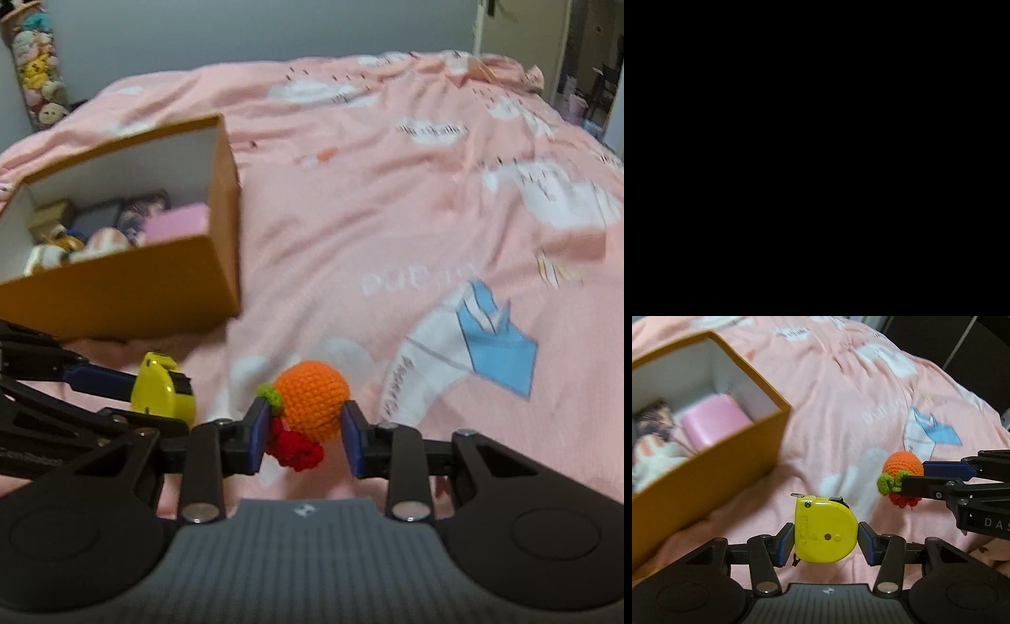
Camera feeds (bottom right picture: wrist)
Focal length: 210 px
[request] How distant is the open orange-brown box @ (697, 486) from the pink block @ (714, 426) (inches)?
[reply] 3.1 in
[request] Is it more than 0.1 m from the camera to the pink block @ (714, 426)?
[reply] yes
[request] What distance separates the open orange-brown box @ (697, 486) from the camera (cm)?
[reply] 17.0 cm
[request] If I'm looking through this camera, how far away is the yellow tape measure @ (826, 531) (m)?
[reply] 0.135 m
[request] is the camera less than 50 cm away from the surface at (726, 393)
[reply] yes
